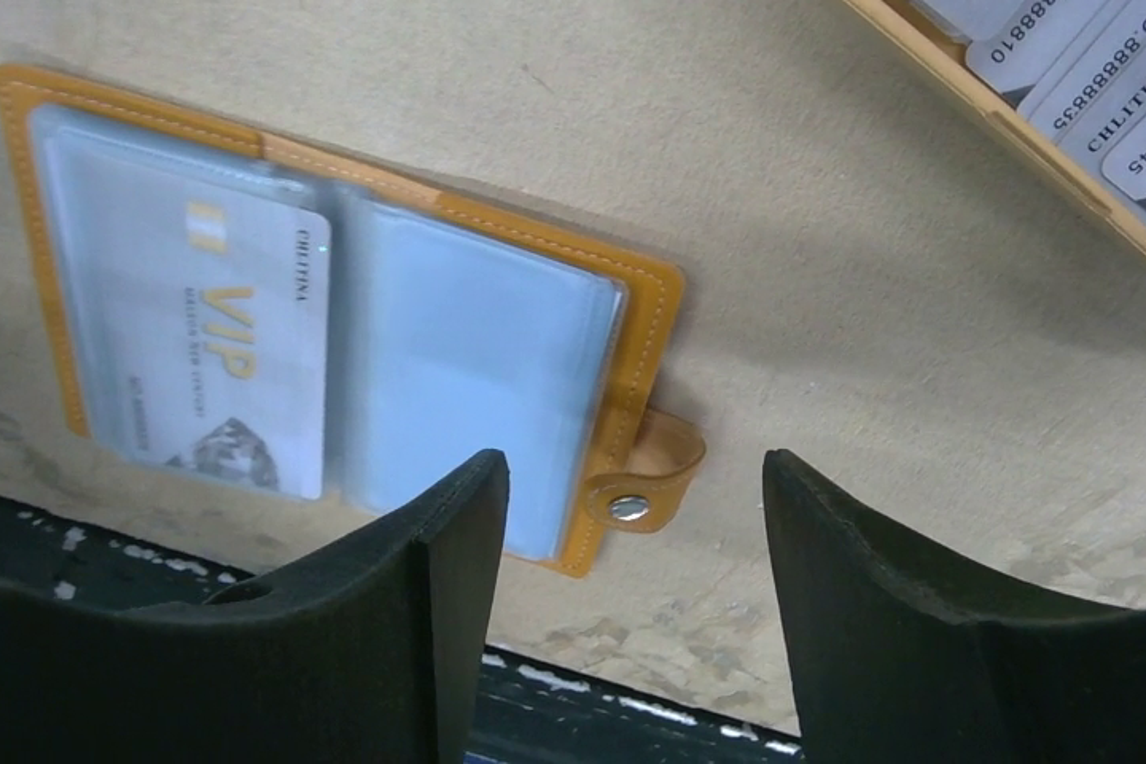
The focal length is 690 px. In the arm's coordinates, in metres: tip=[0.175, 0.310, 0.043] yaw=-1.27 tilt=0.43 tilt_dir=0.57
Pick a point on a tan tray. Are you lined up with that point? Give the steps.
Tan tray: pixel (982, 102)
Where the gripper would land: (647, 408)
Offset right in the image ≈ 0.053 m
Offset up in the image ≈ 0.075 m
Image right, in the arm's axes = (cos(yaw), sin(yaw)) = (cos(-1.27), sin(-1.27)) = (0.296, -0.955)
Image up, in the arm's axes = (-sin(yaw), cos(yaw)) = (0.955, 0.296)
Move = offset right · image right + offset up · image up = 0.053 · (0.296, -0.955) + 0.075 · (0.955, 0.296) = (0.087, -0.028) m
Target = tip + move = (0.175, 0.310) + (0.087, -0.028) = (0.262, 0.282) m
Length of the move = √(0.087² + (-0.028)²) = 0.091 m
Lined up (within 0.02 m)? 0.091 ≥ 0.02, so no
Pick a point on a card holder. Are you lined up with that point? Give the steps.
Card holder: pixel (500, 319)
Where the gripper would land: (647, 408)
Offset right in the image ≈ -0.033 m
Offset up in the image ≈ 0.025 m
Image right, in the arm's axes = (cos(yaw), sin(yaw)) = (cos(-1.27), sin(-1.27)) = (0.296, -0.955)
Image up, in the arm's axes = (-sin(yaw), cos(yaw)) = (0.955, 0.296)
Move = offset right · image right + offset up · image up = -0.033 · (0.296, -0.955) + 0.025 · (0.955, 0.296) = (0.014, 0.039) m
Target = tip + move = (0.175, 0.310) + (0.014, 0.039) = (0.189, 0.349) m
Length of the move = √(0.014² + 0.039²) = 0.041 m
Lined up (within 0.02 m)? 0.041 ≥ 0.02, so no
